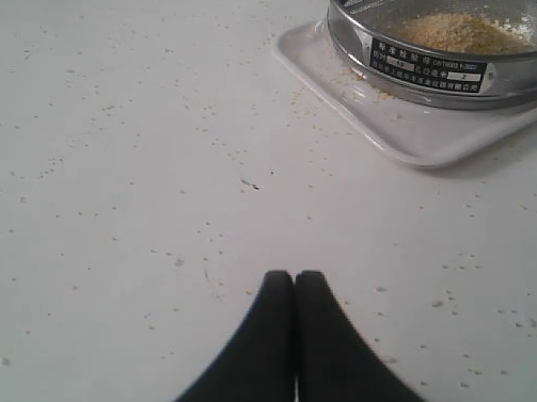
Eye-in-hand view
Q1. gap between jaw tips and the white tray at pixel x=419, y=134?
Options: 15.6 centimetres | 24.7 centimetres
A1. 24.7 centimetres

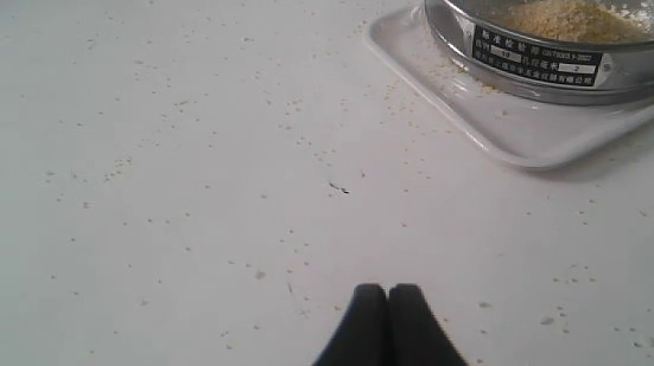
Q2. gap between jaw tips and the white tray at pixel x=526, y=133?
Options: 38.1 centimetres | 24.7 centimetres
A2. 24.7 centimetres

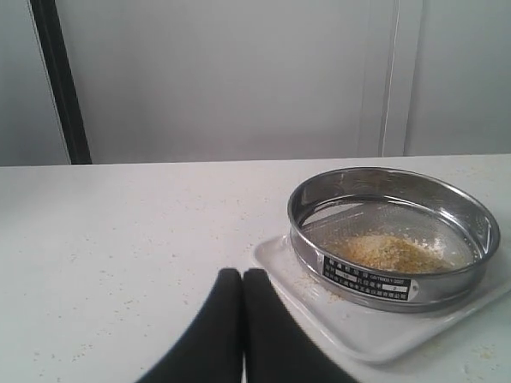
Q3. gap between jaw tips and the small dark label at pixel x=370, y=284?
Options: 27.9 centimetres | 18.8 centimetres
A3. 27.9 centimetres

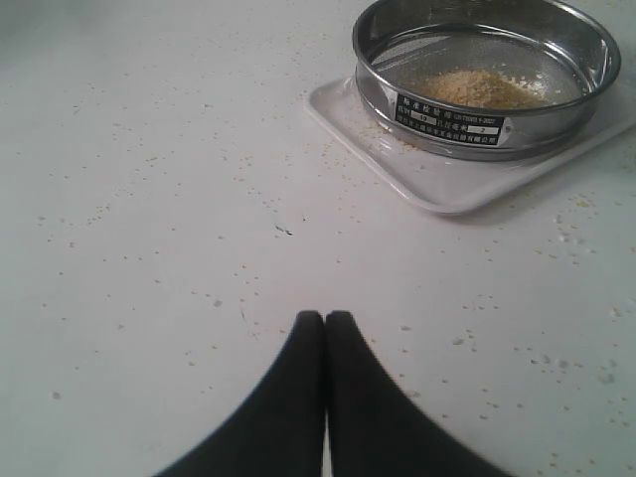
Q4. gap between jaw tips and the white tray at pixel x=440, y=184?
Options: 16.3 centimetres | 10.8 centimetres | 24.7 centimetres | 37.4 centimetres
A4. 24.7 centimetres

